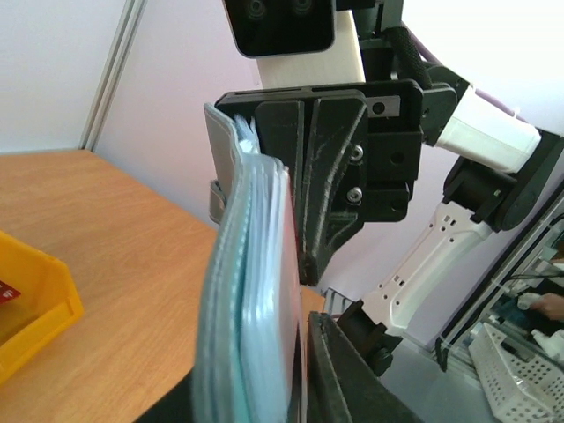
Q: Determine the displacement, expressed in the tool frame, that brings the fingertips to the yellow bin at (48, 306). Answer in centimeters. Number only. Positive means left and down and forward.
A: 27.6, 20.5, 23.5
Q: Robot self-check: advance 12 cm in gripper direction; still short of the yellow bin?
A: yes
